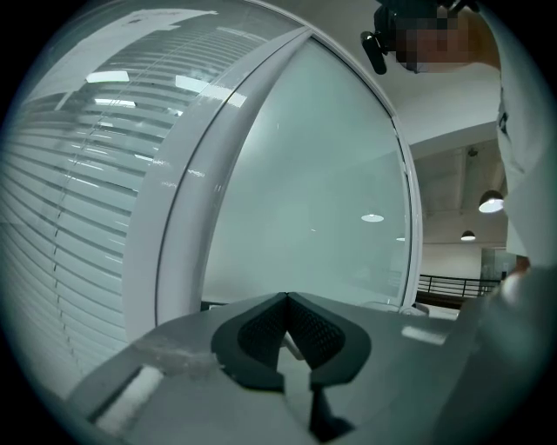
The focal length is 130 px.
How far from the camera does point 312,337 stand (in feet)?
0.217

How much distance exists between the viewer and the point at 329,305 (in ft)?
0.239

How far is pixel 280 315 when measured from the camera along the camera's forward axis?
0.087m

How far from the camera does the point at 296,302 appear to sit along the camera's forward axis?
8.5 cm

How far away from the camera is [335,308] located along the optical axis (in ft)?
0.227

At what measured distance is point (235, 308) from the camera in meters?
0.071

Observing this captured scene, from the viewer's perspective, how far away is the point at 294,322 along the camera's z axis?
8.5 cm
